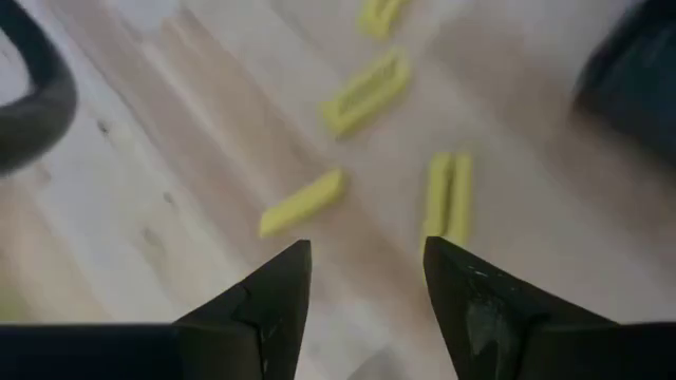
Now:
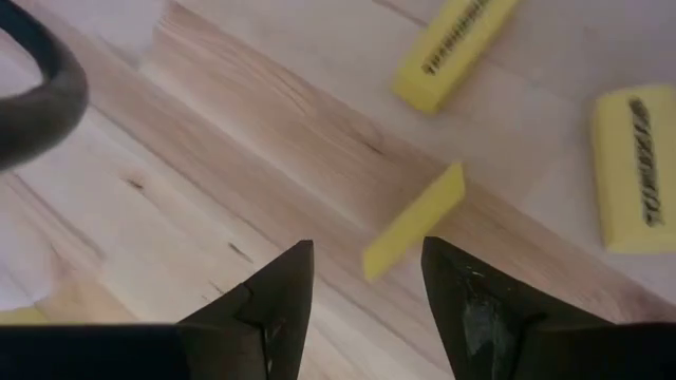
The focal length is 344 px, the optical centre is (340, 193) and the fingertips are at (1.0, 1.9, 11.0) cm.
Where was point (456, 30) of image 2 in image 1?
[364, 92]
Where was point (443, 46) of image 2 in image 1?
[352, 100]
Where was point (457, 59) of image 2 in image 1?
[360, 110]
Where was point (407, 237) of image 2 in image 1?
[295, 211]
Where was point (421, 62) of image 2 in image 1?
[338, 105]
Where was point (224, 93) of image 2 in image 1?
[203, 84]
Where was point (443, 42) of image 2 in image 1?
[353, 97]
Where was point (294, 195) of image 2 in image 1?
[228, 168]
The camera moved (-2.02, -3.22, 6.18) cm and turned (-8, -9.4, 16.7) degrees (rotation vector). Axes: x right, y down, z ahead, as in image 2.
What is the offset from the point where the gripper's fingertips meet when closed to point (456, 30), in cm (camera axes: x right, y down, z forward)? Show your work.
Match in image 1: (364, 92)
Lens distortion: small
Without the rotation = (364, 92) rotated by (8, 9.4, -16.7) degrees = (384, 24)
Disparity in x = 384 - 456 = -72 px
Pixels from centre = 384 - 340 = 44 px
Depth = (focal length * move right - pixels from centre * move ahead) / disparity = (344 * (-2.02) - 44 * 6.18) / (-72) = (-694.88 - 271.92) / (-72) = -966.8 / (-72) = 13.4 cm
Right of the camera = (x - centre x) * depth / focal length = (456 - 340) * 13.4 / 344 = 4.5 cm
Down from the camera = (y - centre y) * depth / focal length = (30 - 193) * 13.4 / 344 = -6.3 cm
Offset = (right, down, depth) - fingertips = (4.5, -6.3, 13.4) - (1.0, 1.9, 11.0) = (3.5, -8.2, 2.4) cm
Between the fingers? no
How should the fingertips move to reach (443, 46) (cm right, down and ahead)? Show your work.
Match in image 1: (352, 100)
Lens distortion: small
Without the rotation = (352, 100) rotated by (8, 9.4, -16.7) degrees = (374, 37)
Disparity in x = 374 - 443 = -69 px
Pixels from centre = 374 - 340 = 34 px
Depth = (focal length * move right - pixels from centre * move ahead) / disparity = (344 * (-2.02) - 34 * 6.18) / (-69) = (-694.88 - 210.12) / (-69) = -905 / (-69) = 13.1 cm
Right of the camera = (x - centre x) * depth / focal length = (443 - 340) * 13.1 / 344 = 3.9 cm
Down from the camera = (y - centre y) * depth / focal length = (46 - 193) * 13.1 / 344 = -5.6 cm
Offset = (right, down, depth) - fingertips = (3.9, -5.6, 13.1) - (1.0, 1.9, 11.0) = (2.9, -7.5, 2.1) cm
Between the fingers? no
